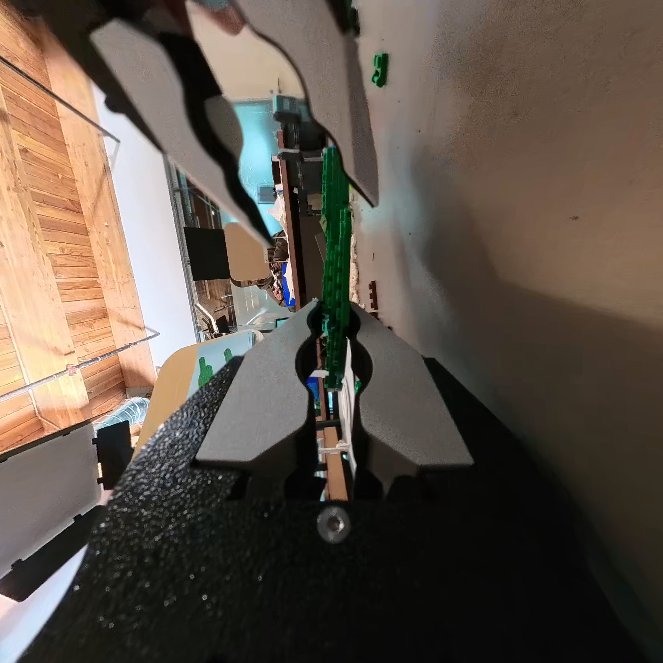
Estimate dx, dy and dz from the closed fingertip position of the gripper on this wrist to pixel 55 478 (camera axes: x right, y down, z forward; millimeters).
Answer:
(-589, 330, 442)

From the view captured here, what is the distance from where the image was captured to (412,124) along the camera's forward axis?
130mm

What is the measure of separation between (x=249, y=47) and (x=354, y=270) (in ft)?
15.384

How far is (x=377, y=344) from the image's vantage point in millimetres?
101

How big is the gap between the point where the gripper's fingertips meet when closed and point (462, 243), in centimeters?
7.3

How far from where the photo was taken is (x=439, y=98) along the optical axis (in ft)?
0.341

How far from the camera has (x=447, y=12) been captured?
3.72 inches

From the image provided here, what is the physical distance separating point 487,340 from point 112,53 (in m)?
0.169

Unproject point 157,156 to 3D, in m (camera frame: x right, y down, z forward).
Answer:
(-2.173, -2.181, 3.476)

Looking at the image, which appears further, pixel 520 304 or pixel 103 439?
pixel 103 439

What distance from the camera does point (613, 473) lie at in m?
0.054

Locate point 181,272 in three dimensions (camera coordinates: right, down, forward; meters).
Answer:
(-2.037, -0.804, 3.777)

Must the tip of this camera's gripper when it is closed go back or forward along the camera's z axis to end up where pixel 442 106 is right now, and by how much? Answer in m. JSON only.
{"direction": "back", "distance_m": 0.050}

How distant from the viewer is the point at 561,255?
6.0 centimetres

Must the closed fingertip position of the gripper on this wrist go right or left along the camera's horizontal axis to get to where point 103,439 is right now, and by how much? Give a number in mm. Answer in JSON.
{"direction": "left", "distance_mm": 574}

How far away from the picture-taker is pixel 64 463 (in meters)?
0.614

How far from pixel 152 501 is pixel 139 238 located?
4528mm

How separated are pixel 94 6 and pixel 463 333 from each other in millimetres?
170

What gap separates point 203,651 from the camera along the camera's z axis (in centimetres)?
3.7

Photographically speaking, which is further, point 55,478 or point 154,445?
point 55,478

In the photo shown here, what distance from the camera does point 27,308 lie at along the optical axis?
8.100 feet

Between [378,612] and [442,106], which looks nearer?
[378,612]

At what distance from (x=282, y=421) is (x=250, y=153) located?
4.441 m

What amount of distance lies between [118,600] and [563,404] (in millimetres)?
90

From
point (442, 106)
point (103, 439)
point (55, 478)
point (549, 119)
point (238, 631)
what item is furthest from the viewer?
point (103, 439)

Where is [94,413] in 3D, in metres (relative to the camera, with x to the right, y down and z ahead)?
(-2.822, 0.978, 3.316)

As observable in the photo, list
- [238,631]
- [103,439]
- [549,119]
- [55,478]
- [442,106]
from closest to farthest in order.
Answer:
[238,631], [549,119], [442,106], [55,478], [103,439]
